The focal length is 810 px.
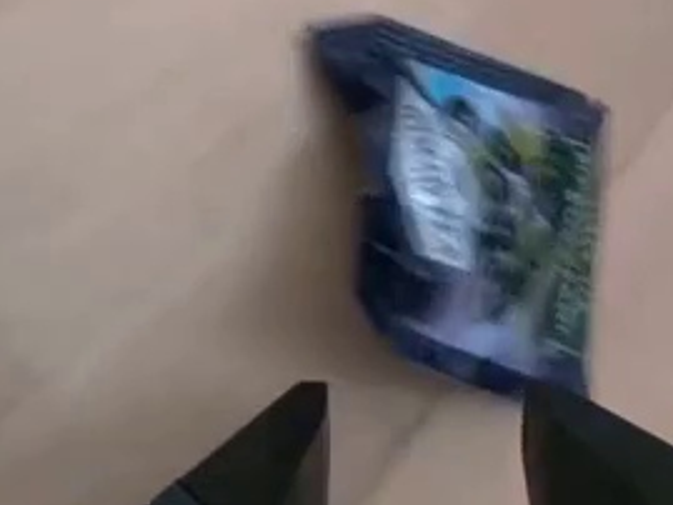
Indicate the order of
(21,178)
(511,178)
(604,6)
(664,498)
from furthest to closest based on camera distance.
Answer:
(604,6)
(511,178)
(21,178)
(664,498)

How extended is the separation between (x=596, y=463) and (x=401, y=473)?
0.062 meters

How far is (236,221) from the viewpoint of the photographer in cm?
12.8

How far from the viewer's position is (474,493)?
146 mm

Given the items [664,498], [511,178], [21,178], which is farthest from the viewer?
[511,178]

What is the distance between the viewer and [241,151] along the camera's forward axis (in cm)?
13.0

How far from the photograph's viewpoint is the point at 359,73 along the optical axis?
0.429ft

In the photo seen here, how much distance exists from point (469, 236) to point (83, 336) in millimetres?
60

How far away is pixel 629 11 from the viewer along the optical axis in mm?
185

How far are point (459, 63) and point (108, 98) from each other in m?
0.057

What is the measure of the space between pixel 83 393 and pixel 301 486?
46mm

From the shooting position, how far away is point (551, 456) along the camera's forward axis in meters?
0.092

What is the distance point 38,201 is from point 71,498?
0.041m

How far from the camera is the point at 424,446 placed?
14.1cm

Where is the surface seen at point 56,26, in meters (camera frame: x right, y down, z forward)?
(-0.040, -0.032, 0.117)

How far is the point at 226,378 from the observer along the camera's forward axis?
0.124 meters

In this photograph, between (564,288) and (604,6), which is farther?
(604,6)

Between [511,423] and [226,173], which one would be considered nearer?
[226,173]

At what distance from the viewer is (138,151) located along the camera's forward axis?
4.76 inches

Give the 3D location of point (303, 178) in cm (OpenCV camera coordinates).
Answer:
(-0.5, -1.2, 13.5)

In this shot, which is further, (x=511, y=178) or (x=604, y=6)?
(x=604, y=6)

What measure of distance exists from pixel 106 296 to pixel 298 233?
3.3 cm

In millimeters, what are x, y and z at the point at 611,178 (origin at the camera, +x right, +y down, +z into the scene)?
(60, -16, 175)
